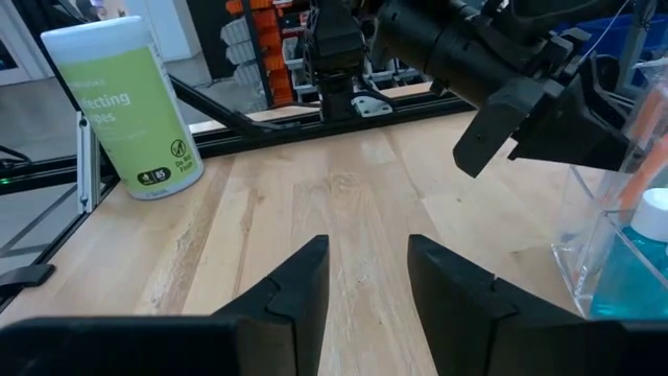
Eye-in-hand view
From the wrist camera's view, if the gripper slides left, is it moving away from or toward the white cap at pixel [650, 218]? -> Away from
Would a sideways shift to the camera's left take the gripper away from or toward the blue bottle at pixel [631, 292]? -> Away from
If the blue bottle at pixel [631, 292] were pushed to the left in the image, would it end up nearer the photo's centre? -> Yes
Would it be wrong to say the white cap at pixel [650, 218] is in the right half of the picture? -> No
